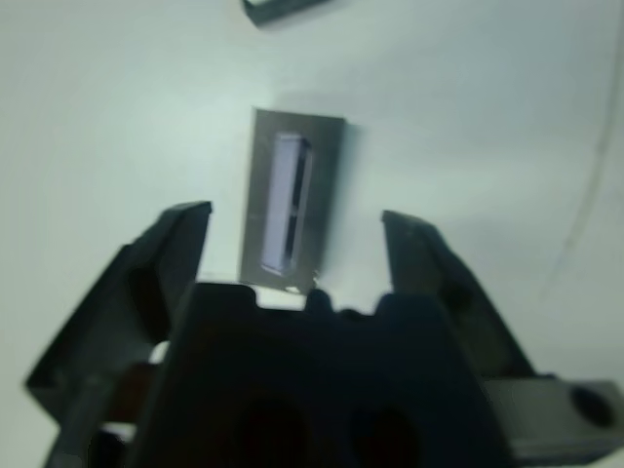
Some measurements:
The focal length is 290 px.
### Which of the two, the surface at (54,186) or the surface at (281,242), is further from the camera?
the surface at (54,186)

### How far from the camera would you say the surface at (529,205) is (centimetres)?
17.4 centimetres

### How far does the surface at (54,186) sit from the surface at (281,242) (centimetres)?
20.3 centimetres

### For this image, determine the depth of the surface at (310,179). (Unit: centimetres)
16.3 centimetres

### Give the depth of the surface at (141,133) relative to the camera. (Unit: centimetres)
20.8 centimetres

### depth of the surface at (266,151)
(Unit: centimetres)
16.5 centimetres

